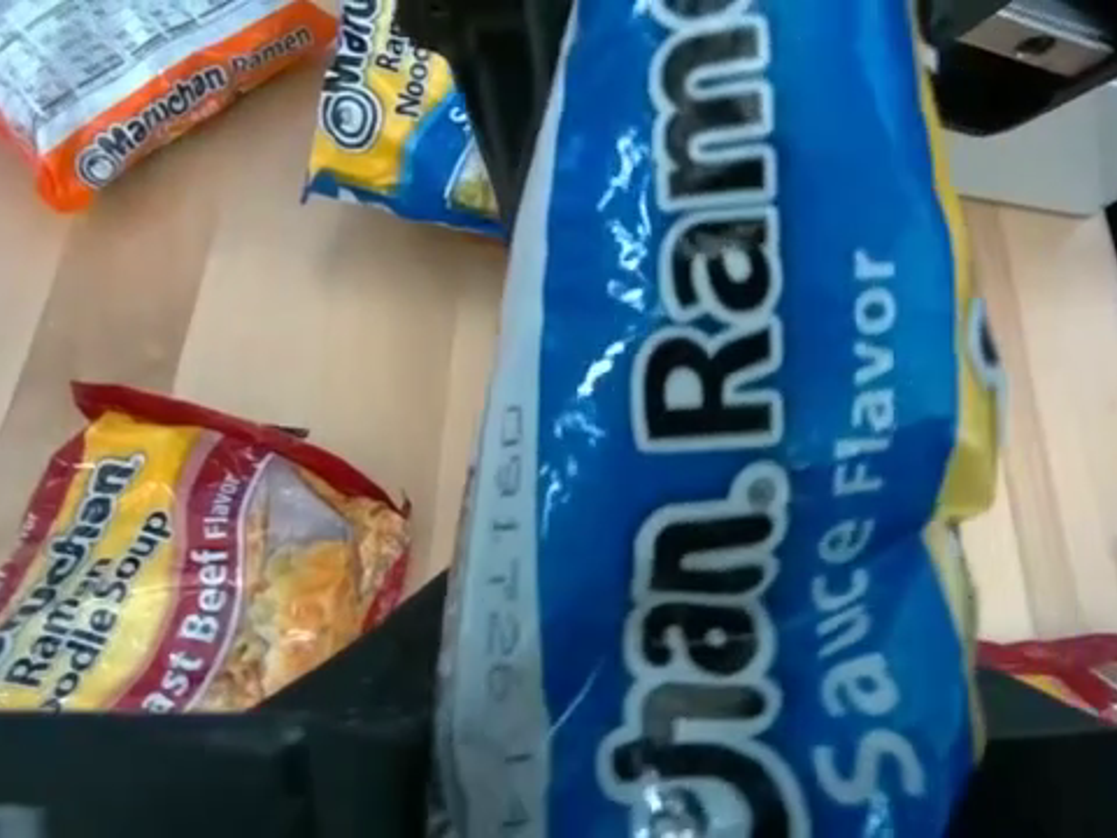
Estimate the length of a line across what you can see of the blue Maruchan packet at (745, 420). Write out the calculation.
Physical span ≈ 4.1 cm
Opposite edges: (486, 408), (995, 433)
Span in pixels = sqrt((995 - 486)^2 + (433 - 408)^2) = 510 px
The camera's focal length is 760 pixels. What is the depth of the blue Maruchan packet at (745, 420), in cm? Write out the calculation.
Distance = focal length * physical span / span in pixels = 760 * 4.1 / 510 = 6.1 cm
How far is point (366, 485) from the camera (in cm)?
23.8
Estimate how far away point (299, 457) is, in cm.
23.4
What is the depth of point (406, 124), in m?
0.256
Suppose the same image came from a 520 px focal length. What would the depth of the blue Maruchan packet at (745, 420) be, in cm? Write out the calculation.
Distance = focal length * physical span / span in pixels = 520 * 4.1 / 510 = 4.2 cm
